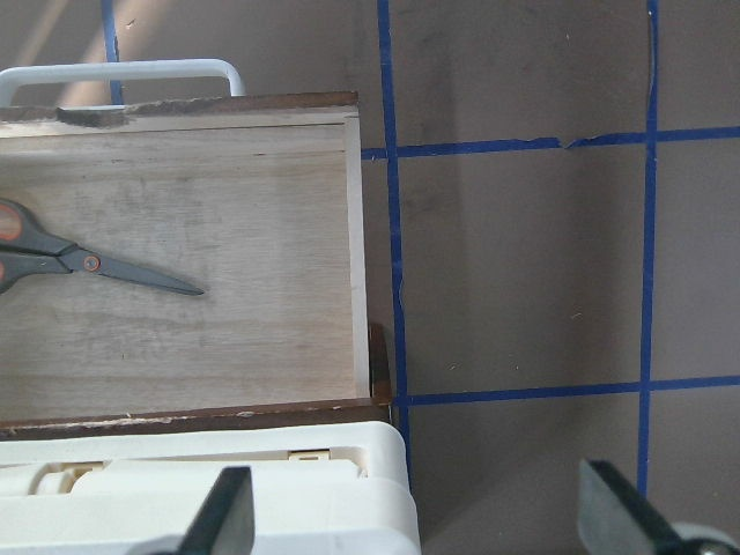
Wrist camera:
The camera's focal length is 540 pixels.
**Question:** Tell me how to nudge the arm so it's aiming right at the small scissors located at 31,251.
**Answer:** Go 25.2 cm to the left and 5.5 cm up.

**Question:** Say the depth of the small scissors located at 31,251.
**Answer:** Approximately 37.3 cm.

